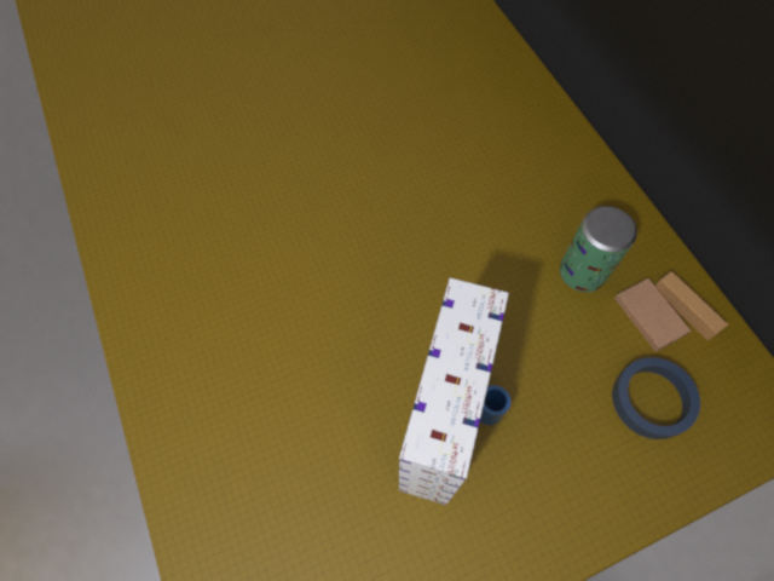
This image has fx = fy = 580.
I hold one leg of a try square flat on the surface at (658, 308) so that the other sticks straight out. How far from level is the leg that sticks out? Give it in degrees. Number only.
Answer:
90
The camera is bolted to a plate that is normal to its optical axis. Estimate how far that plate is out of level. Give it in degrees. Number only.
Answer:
26
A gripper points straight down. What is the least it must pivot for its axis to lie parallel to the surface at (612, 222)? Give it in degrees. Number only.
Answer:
90
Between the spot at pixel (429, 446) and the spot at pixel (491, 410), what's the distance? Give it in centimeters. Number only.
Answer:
20.9
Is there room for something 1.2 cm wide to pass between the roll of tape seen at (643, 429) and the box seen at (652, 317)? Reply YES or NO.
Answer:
YES.
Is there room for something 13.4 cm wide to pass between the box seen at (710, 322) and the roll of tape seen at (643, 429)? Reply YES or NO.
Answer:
NO.
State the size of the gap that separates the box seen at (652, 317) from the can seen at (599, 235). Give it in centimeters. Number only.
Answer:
2.3
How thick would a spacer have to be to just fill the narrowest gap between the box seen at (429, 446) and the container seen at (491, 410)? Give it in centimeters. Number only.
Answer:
0.7
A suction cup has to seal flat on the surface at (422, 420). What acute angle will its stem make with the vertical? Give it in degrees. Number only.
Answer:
0
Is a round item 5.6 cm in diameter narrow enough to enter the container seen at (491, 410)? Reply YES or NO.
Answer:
NO.
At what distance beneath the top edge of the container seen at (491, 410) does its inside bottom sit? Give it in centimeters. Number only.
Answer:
4.6
